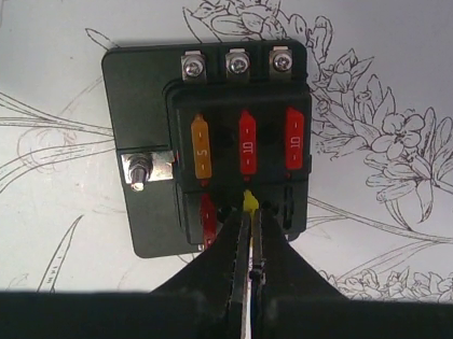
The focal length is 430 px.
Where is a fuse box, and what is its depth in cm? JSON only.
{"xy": [143, 123], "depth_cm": 15.2}
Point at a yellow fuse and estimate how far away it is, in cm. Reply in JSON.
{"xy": [250, 199], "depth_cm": 15.0}
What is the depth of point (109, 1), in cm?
13.7
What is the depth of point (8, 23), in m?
0.134
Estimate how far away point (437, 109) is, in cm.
17.5
